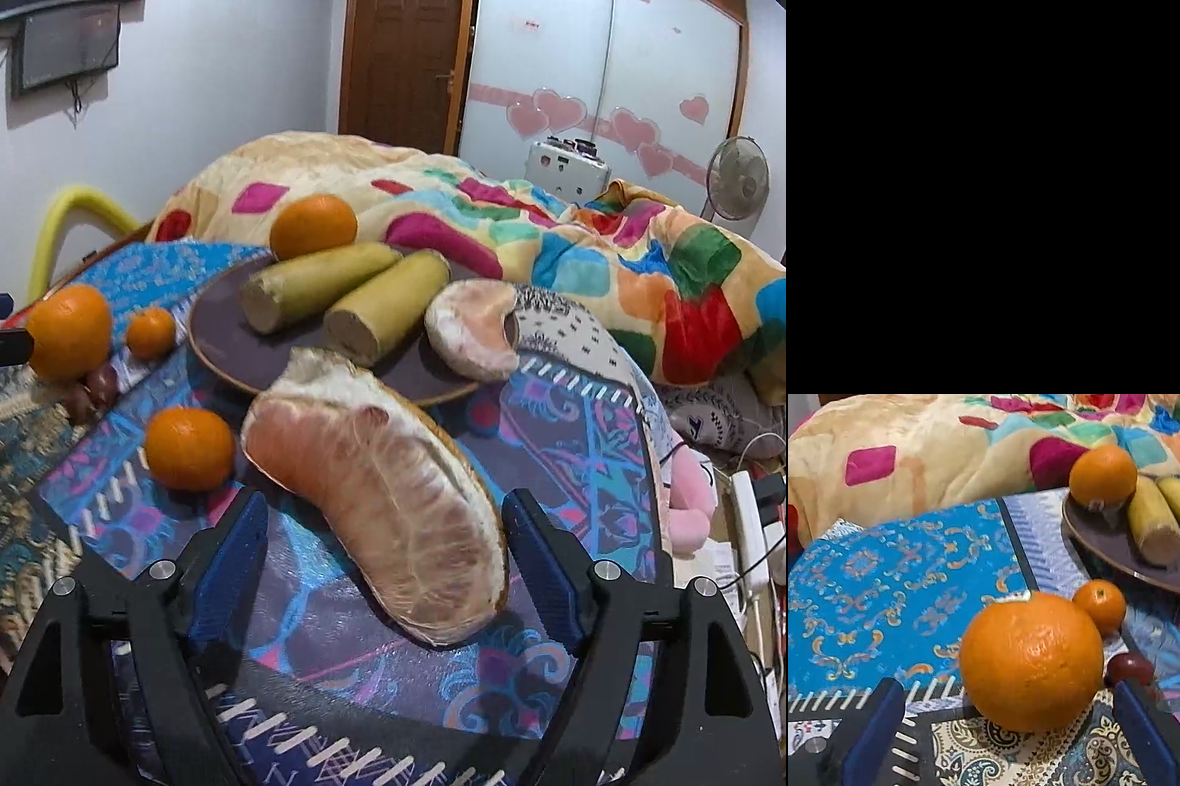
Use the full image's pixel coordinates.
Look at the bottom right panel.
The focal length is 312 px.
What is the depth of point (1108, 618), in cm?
17.1
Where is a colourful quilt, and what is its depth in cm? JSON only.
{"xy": [957, 429], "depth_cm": 49.3}
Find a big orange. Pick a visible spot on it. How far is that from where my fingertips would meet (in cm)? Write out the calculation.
Where the fingertips would meet: at (1009, 679), depth ≈ 13.1 cm
Big orange: at (1032, 660), depth ≈ 11.6 cm
Ahead = object depth − fingertip depth = 11.6 − 13.1 = -1.5 cm
Right of the fingertips ≈ 0.9 cm
Down from the fingertips ≈ -1.2 cm
Straight-line distance = √(ahead² + right² + down²) = √((-1.5)² + 0.9² + (-1.2)²) = 2.1 cm
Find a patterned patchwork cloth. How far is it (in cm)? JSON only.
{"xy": [888, 587], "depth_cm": 22.1}
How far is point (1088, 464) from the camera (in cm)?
23.4
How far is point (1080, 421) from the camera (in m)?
0.58
